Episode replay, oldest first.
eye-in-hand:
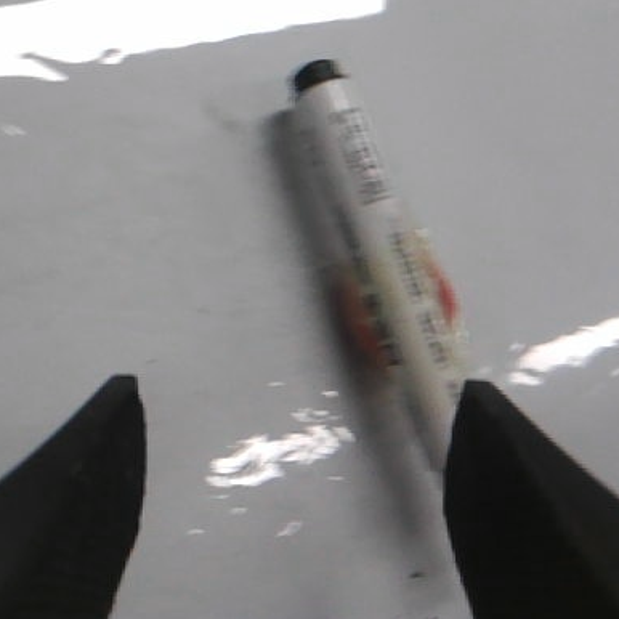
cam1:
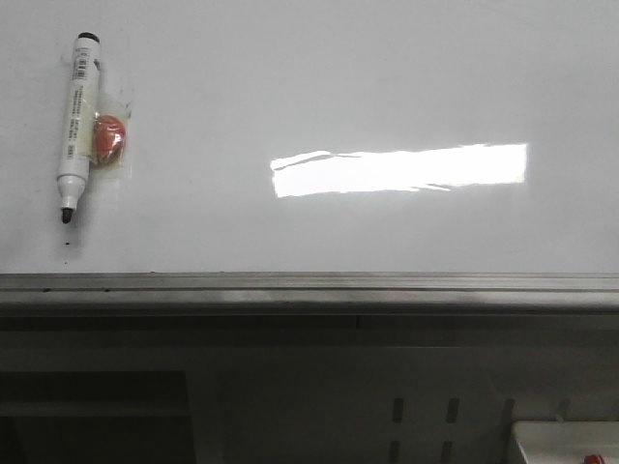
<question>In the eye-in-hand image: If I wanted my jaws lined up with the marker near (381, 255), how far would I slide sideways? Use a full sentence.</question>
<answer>For the fingers to line up with the marker near (381, 255), the hand should shift 2.1 centimeters right.</answer>
